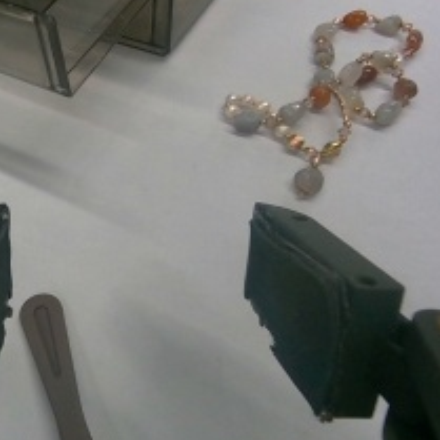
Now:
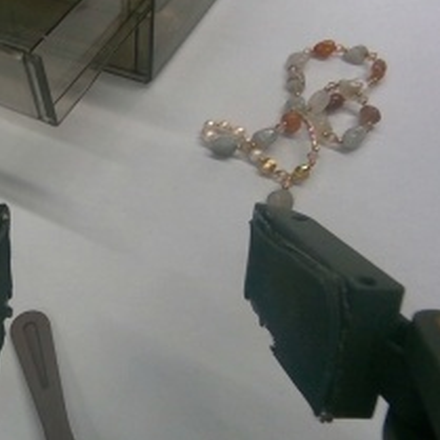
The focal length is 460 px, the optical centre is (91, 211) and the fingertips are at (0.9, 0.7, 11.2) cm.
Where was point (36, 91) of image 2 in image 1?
[49, 57]
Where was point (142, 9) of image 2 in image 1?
out of view
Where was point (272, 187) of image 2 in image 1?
[299, 165]
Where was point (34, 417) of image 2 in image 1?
[46, 406]
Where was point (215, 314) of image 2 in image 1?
[238, 298]
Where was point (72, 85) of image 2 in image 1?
[83, 58]
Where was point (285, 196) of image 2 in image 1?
[314, 175]
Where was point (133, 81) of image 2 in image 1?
[150, 53]
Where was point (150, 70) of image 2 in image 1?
[168, 42]
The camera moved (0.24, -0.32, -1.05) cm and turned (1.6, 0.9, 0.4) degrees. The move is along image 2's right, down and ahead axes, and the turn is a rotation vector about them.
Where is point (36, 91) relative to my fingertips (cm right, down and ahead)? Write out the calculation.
Match in image 1: (49, 57)
Lens distortion: small
Without the rotation = (49, 57) rotated by (-1.6, -0.9, -0.4) degrees = (41, 71)
Shift in y = 71 - 91 = -20 px
Pixels from centre = 71 - 211 = -140 px
Depth = (focal length * move down - pixels from centre * move ahead) / shift = (460 * (-0.32) - (-140) * (-1.05)) / (-20) = (-147.2 - 147) / (-20) = -294.2 / (-20) = 14.7 cm
Right of the camera = (x - centre x) * depth / focal length = (36 - 91) * 14.7 / 460 = -1.8 cm
Down from the camera = (y - centre y) * depth / focal length = (91 - 211) * 14.7 / 460 = -3.8 cm
Offset = (right, down, depth) - fingertips = (-1.8, -3.8, 14.7) - (0.9, 0.7, 11.2) = (-2.7, -4.5, 3.5) cm
Between the fingers? no
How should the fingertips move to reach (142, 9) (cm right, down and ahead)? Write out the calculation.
Match in image 1: out of view, so can't triangulate
Depth: about 19.0 cm
Right of the camera = (x - centre x) * depth / focal length = (142 - 91) * 19.0 / 460 = 2.1 cm
Down from the camera = (y - centre y) * depth / focal length = (9 - 211) * 19.0 / 460 = -8.3 cm
Offset = (right, down, depth) - fingertips = (2.1, -8.3, 19.0) - (0.9, 0.7, 11.2) = (1.2, -9.0, 7.8) cm
Between the fingers? no
